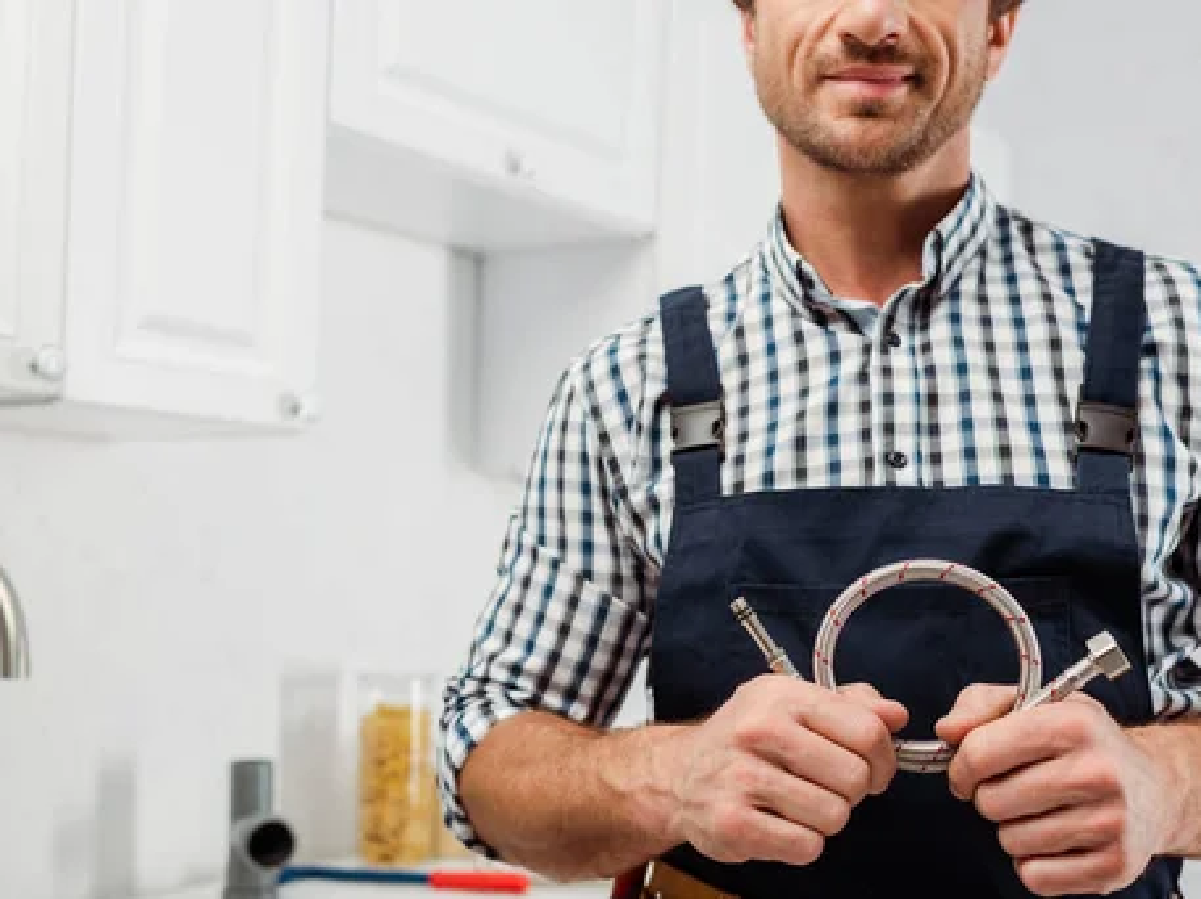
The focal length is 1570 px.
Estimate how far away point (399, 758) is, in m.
2.229
